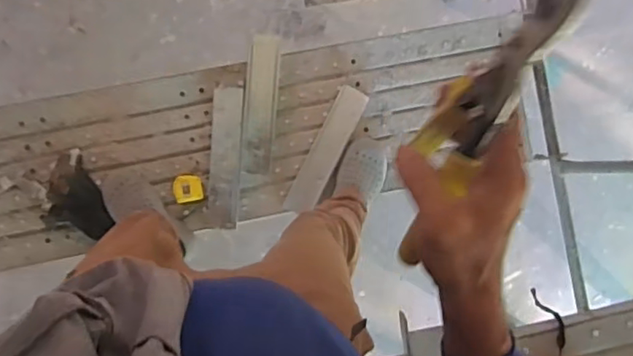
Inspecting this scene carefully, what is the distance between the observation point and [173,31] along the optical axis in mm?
2015

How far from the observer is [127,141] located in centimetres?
151.4

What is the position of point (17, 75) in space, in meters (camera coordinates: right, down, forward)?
(-1.034, -0.354, 2.023)

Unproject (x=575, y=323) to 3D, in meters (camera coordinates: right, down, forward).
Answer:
(0.349, 0.196, 0.788)

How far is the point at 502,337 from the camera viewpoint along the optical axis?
1.358 feet

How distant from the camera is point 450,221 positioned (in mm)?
379

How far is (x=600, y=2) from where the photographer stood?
2.275 metres

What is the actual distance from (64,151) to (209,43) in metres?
0.709

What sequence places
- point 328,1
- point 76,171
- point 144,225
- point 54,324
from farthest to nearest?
point 328,1 → point 76,171 → point 144,225 → point 54,324

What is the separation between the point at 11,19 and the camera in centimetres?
199.8

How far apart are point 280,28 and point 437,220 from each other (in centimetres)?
172.6

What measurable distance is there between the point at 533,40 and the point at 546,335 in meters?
0.574

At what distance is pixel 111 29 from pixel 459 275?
1.928 m

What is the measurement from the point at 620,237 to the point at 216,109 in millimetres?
1534

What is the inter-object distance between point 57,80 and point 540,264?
6.176ft

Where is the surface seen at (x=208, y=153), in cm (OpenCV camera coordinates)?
(-27.8, -6.3, 151.5)

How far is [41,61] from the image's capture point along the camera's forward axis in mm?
2034

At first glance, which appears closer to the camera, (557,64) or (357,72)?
(357,72)

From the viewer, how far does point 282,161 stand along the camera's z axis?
60.04 inches

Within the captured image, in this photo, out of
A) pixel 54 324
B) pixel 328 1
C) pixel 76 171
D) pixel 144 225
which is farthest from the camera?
pixel 328 1

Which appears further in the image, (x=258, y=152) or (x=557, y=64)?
(x=557, y=64)

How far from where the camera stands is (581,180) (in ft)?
7.067

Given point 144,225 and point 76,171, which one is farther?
point 76,171
